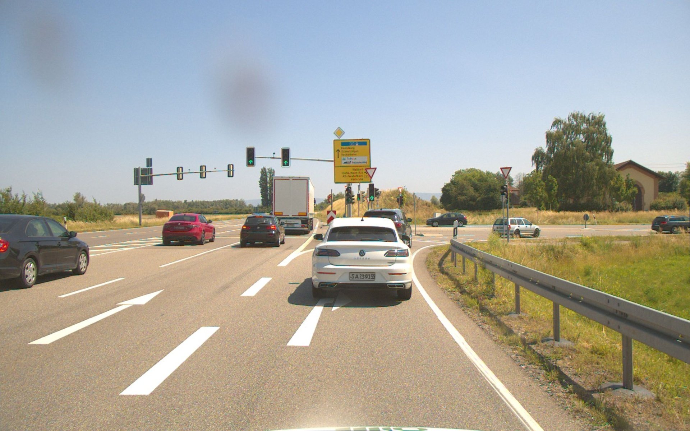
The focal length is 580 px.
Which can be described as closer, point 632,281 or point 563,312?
point 563,312

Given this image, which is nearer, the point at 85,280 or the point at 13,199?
the point at 85,280

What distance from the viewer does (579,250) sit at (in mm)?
33274

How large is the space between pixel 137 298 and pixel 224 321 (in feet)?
10.2

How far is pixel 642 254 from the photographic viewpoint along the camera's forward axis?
35.4 meters

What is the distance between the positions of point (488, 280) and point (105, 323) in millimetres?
7017

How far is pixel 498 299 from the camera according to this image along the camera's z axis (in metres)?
10.5

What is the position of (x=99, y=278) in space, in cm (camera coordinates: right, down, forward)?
(-598, 150, 1382)

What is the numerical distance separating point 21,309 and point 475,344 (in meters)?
7.21

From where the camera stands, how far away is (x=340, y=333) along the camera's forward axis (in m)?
7.48

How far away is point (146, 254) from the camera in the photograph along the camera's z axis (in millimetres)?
21328

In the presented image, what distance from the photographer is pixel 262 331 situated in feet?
24.7

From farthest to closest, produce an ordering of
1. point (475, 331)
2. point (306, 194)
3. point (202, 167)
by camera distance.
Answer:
point (202, 167) > point (306, 194) > point (475, 331)

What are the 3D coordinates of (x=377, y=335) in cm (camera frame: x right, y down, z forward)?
(35, 151, 749)

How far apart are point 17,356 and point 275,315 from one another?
3515mm

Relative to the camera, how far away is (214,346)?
6.70 m

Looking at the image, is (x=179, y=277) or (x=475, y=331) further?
(x=179, y=277)

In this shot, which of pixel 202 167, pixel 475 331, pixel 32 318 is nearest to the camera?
pixel 475 331

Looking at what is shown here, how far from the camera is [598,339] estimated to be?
7427 millimetres

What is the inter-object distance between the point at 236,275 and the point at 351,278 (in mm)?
5813

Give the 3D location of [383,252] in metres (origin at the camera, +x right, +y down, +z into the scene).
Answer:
(0.55, 0.64, 9.60)

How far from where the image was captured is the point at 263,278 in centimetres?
1354

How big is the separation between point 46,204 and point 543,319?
4536cm
